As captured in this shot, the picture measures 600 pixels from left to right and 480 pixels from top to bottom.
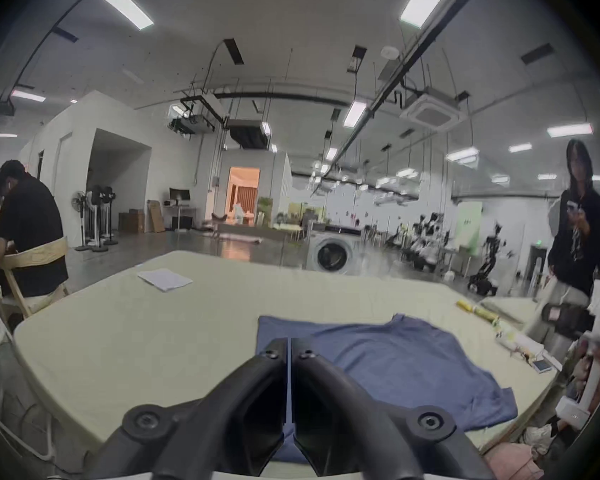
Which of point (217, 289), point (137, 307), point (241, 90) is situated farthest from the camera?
point (241, 90)

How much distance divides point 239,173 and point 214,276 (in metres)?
7.12

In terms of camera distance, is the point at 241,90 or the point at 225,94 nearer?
the point at 225,94

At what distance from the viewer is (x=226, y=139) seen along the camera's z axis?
6.67 meters

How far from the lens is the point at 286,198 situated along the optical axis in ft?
25.61

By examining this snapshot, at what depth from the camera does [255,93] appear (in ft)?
13.02

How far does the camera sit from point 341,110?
6732 millimetres

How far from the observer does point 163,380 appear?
266 millimetres

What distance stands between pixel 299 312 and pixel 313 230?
161.9 centimetres

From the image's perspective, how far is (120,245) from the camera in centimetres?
286.7

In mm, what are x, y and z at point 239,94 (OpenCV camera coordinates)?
(-1413, -3588, 3963)

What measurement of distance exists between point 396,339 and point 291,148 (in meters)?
9.34

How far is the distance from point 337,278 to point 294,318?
580mm

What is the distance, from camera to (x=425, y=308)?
0.82 meters

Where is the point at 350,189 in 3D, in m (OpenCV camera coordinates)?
(2.211, -2.186, 8.439)

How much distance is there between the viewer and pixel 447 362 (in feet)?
1.37

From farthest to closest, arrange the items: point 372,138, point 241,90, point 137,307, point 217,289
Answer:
point 372,138, point 241,90, point 217,289, point 137,307

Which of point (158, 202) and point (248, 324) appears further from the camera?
point (158, 202)

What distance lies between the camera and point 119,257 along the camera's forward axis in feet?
7.50

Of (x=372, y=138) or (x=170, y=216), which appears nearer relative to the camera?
(x=170, y=216)

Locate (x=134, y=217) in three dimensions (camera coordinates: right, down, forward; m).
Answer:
(-4.203, -0.651, 3.973)

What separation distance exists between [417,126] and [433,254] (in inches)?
209.08

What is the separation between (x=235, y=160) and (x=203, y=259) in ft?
21.90
